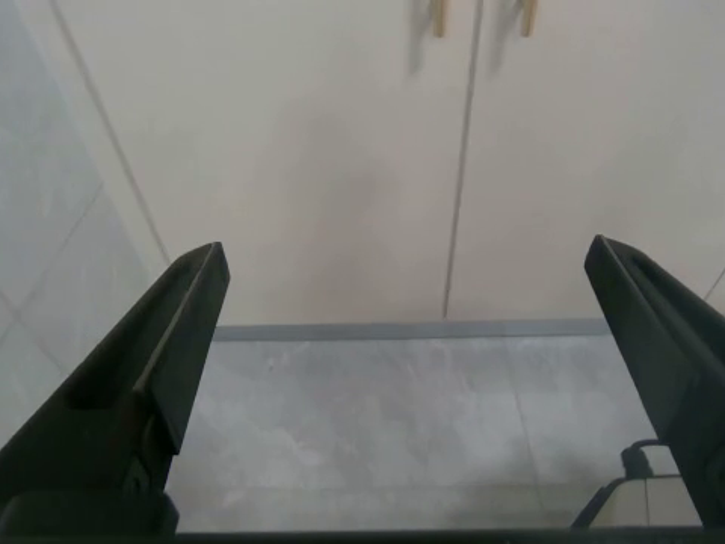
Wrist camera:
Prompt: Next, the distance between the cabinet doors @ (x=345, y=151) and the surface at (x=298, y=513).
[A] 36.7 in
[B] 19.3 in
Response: B

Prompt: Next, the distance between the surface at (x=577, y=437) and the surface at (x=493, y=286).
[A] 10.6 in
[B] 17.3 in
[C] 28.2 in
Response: A

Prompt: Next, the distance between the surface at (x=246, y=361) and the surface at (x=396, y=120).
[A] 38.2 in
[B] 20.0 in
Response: B

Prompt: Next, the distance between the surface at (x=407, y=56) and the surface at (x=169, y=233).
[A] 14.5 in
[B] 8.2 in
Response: A

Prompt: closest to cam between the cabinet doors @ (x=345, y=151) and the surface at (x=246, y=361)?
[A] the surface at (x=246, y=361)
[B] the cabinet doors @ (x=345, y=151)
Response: B

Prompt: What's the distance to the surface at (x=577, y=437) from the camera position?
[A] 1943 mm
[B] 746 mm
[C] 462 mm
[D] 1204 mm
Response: B

